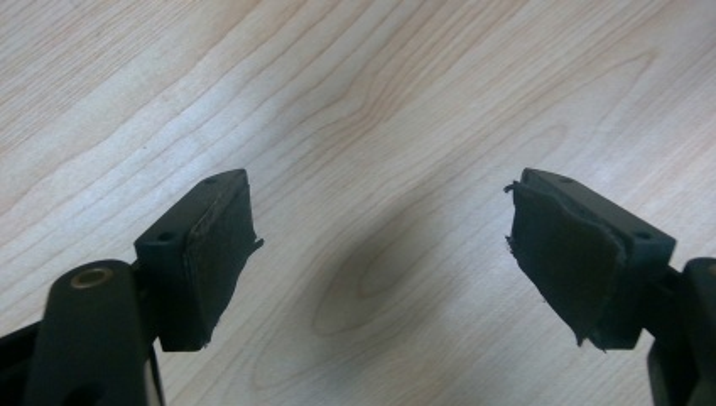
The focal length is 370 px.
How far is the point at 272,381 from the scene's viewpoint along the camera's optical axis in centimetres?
13.5

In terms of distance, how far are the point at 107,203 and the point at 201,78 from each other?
0.061 m

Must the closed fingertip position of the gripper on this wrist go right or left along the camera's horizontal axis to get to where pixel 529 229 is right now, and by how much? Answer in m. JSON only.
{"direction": "right", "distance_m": 0.040}

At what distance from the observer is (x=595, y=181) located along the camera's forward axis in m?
0.143

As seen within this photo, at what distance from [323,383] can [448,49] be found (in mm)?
138

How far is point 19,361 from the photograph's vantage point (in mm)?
62

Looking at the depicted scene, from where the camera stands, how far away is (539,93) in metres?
0.147

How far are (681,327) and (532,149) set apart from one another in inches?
3.73

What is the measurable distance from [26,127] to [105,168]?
0.036 metres

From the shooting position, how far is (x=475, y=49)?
0.148 metres

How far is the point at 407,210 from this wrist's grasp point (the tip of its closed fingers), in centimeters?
3.7

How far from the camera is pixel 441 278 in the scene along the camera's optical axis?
13.9 centimetres

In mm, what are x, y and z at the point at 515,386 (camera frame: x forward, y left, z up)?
(135, -58, -68)

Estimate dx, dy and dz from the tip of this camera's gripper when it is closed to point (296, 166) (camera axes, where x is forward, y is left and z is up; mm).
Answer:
(35, 29, 10)

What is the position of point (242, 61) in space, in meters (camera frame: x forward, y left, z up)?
(0.147, 0.047, 0.057)

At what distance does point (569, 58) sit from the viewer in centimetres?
14.8

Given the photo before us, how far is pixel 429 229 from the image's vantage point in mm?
141

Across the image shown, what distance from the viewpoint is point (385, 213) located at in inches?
5.56

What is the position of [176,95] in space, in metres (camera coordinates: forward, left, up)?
(0.146, 0.073, 0.043)

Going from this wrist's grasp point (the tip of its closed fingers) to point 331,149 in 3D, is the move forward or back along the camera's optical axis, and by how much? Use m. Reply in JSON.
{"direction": "forward", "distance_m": 0.036}

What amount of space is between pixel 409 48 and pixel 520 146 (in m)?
0.059
